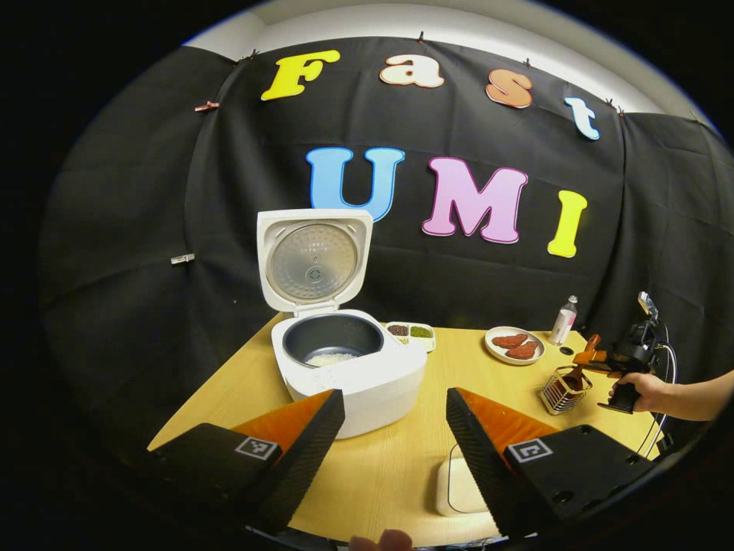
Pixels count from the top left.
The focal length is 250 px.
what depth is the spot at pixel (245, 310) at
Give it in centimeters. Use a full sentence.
The camera is separated from the spot at pixel (245, 310) by 95.0 cm.
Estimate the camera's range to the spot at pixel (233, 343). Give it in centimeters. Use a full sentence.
The estimated depth of the spot at pixel (233, 343) from the camera is 97.4 cm.
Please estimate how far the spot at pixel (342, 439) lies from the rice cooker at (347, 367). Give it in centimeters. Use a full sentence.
The actual distance between the spot at pixel (342, 439) and the rice cooker at (347, 367) is close to 18.4 cm.
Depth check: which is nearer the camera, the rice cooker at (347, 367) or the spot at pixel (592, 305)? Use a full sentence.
Checking the rice cooker at (347, 367) against the spot at pixel (592, 305), the one with less depth is the rice cooker at (347, 367).
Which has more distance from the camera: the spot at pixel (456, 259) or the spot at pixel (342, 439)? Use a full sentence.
Checking the spot at pixel (342, 439) against the spot at pixel (456, 259), the farther from the camera turns out to be the spot at pixel (456, 259).
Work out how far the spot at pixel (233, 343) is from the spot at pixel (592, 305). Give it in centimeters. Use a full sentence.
The distance separating the spot at pixel (233, 343) and the spot at pixel (592, 305) is roughly 173.5 cm.
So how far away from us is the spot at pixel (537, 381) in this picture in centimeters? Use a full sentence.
Along the camera's viewing axis, the spot at pixel (537, 381) is 47.7 cm out.
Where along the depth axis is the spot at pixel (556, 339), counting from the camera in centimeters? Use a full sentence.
From where the picture was taken, the spot at pixel (556, 339) is about 64.0 cm away.
